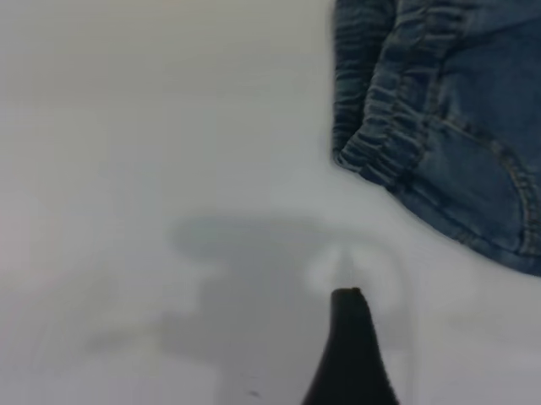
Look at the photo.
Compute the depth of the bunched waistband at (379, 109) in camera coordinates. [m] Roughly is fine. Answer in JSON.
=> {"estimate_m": 0.31}
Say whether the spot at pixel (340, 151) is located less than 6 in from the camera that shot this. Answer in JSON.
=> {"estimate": false}
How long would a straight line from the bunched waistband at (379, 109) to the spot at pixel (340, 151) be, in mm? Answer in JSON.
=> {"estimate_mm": 35}
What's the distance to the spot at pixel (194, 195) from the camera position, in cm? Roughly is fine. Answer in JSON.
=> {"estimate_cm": 33}
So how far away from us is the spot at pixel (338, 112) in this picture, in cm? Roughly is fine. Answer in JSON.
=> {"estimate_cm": 33}
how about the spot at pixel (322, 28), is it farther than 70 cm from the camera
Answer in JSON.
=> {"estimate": false}
